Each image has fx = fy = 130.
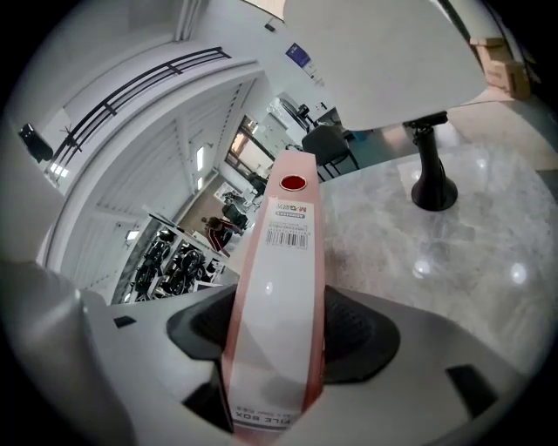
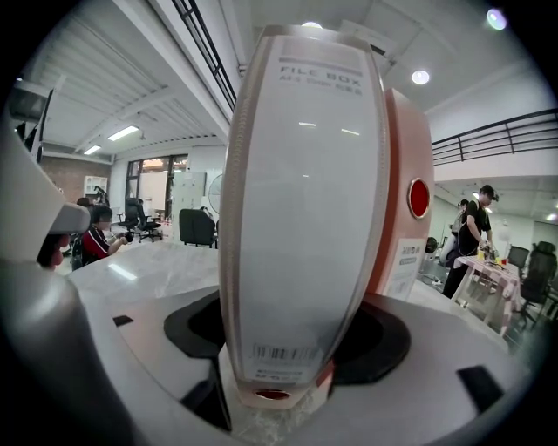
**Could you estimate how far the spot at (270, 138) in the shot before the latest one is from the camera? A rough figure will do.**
3.0 m

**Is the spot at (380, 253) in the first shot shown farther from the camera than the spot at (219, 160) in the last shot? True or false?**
False

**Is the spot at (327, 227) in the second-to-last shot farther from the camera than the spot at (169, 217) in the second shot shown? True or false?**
False

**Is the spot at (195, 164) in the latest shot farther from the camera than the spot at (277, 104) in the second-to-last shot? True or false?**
True

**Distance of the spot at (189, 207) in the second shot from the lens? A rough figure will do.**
2.8 m

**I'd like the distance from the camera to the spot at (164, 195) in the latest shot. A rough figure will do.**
3.3 m

